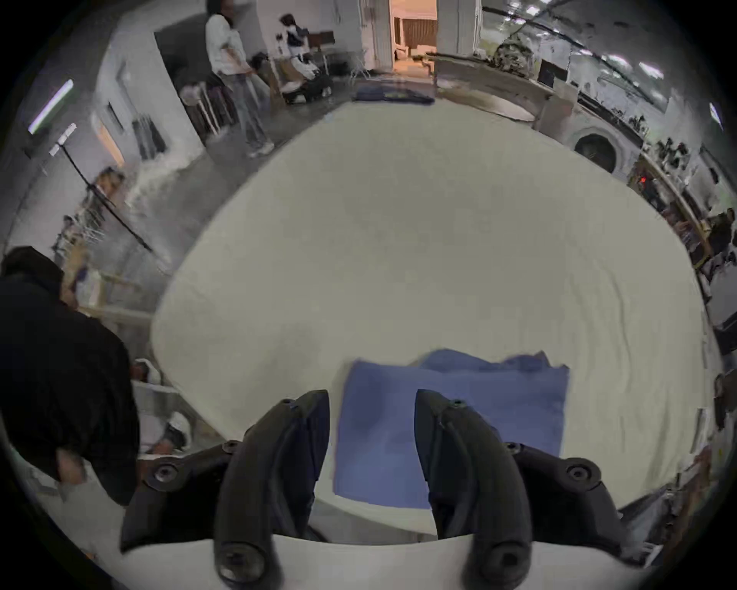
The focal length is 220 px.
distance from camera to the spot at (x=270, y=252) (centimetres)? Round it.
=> Roughly 30 centimetres
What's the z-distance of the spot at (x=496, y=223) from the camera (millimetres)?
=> Roughly 304 millimetres
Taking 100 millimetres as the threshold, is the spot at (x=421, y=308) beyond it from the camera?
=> Yes
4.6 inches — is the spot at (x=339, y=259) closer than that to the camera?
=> No
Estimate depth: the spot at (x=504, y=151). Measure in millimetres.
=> Roughly 417 millimetres
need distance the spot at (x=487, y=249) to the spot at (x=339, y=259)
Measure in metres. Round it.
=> Roughly 0.21 metres
